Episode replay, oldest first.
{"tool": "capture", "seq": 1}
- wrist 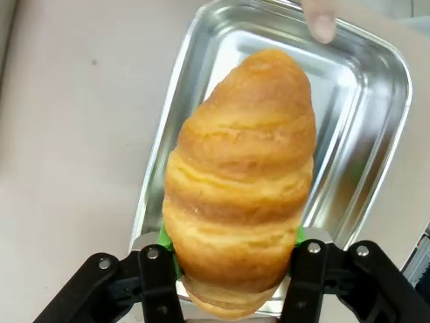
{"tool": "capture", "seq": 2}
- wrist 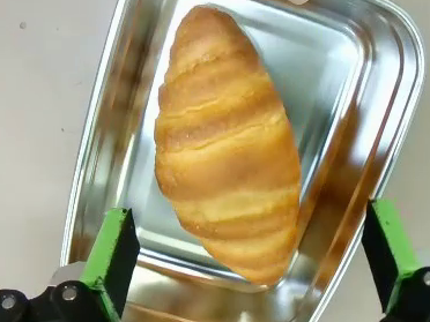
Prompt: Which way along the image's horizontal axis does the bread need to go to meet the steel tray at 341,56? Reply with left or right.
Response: Right

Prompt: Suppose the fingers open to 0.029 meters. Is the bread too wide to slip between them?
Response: Yes

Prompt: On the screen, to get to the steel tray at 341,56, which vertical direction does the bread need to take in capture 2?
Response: Up

